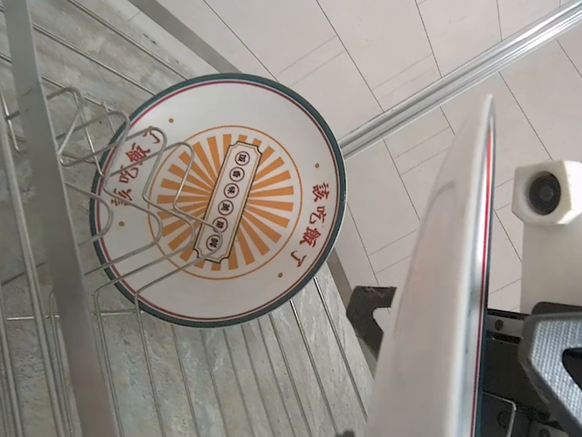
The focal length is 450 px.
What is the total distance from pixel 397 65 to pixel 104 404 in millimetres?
761

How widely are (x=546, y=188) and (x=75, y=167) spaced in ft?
1.094

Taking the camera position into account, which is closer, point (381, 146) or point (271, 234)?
point (271, 234)

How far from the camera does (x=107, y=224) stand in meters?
0.330

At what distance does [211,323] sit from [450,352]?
0.820 ft

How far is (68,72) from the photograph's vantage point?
0.418 m

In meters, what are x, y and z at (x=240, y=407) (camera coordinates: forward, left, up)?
(0.409, 0.039, -0.153)

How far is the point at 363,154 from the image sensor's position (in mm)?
933

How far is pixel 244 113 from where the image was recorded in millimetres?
360

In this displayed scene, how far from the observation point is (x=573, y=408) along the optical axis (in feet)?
0.451

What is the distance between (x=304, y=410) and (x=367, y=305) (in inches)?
12.54

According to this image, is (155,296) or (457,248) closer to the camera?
(457,248)

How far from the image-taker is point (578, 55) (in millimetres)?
762

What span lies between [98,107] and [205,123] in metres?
0.124

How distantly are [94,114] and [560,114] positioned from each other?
2.469 feet

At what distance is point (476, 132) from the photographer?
3.86 inches

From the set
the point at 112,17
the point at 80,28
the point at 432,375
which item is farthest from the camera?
the point at 112,17

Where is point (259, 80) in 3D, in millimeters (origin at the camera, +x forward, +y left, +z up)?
(356, 22, 101)

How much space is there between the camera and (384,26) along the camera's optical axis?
0.715 metres

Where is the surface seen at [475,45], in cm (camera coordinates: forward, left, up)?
(81.0, -35.8, 31.3)

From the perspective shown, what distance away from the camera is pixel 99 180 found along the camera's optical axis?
346mm

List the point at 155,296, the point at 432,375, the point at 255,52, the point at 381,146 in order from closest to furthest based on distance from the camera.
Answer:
1. the point at 432,375
2. the point at 155,296
3. the point at 255,52
4. the point at 381,146
